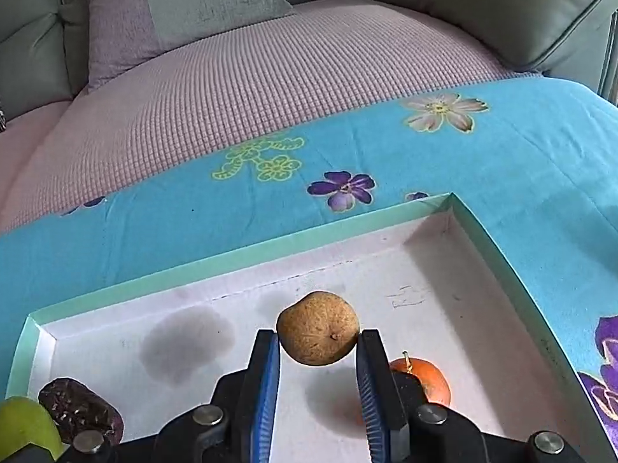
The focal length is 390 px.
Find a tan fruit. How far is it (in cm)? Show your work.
Pixel: (316, 331)
Edges: (286, 351), (353, 308)
Span in pixels = sqrt((353 - 286)^2 + (351 - 308)^2) = 80 px
True span ≈ 2.6 cm
Distance from the camera = focal length * true span / span in pixels = 390 * 2.6 / 80 = 12.7 cm
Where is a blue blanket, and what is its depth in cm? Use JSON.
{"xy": [554, 170], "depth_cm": 25.6}
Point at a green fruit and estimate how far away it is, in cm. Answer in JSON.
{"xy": [20, 422], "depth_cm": 12.4}
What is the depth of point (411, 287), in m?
0.215
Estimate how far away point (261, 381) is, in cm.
9.2
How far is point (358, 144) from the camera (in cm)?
31.7
